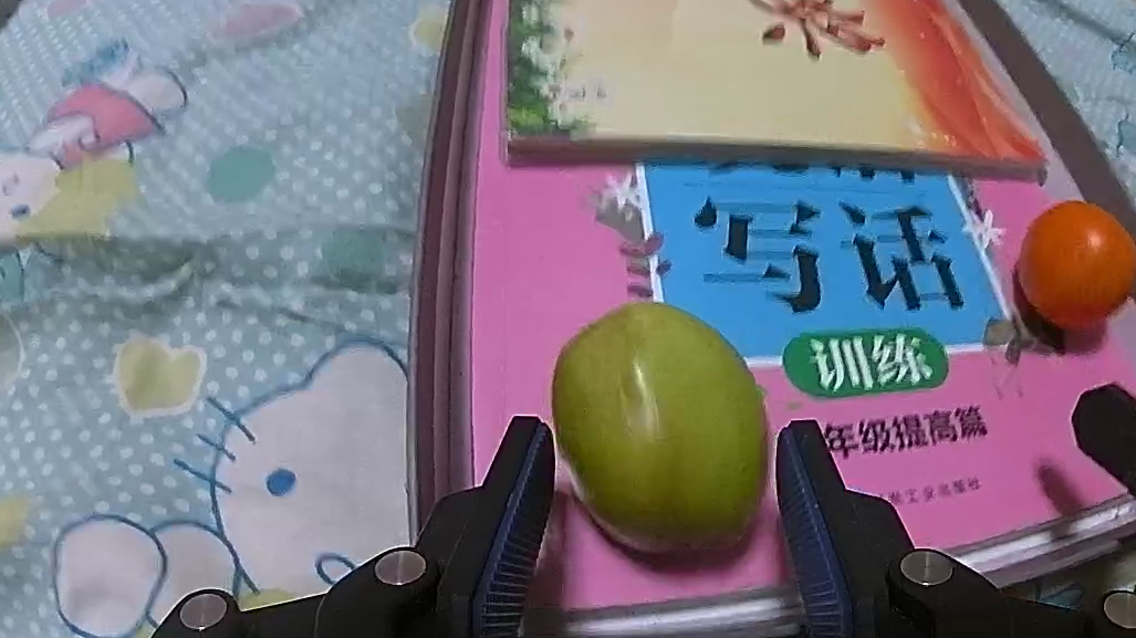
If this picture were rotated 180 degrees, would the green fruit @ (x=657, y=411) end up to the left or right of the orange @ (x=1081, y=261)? right
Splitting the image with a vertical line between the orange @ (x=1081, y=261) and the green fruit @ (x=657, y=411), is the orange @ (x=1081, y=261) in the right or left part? right
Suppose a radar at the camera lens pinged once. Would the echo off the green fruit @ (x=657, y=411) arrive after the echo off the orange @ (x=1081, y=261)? no
